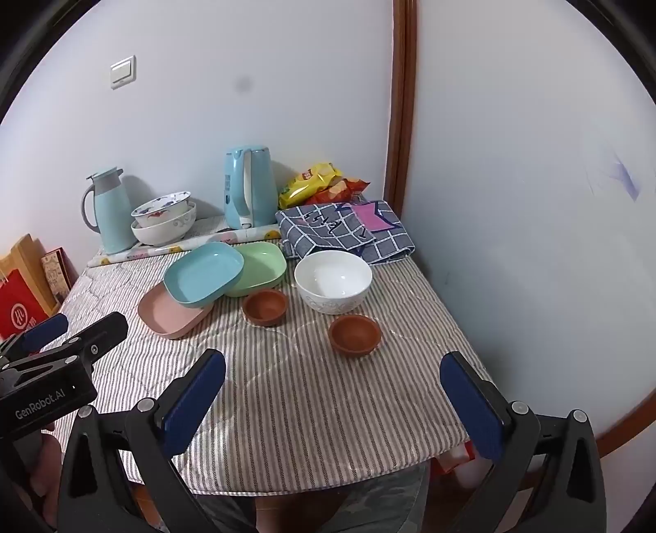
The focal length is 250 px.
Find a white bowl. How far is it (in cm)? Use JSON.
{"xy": [333, 280], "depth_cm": 43.9}
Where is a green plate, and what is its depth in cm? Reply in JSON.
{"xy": [265, 263], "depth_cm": 50.5}
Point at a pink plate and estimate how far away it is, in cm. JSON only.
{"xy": [158, 310], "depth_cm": 38.5}
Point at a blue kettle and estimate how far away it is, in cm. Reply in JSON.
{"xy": [251, 193], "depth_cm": 54.2}
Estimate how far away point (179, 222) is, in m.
0.518
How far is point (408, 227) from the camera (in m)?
0.764
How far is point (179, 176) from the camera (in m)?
0.595
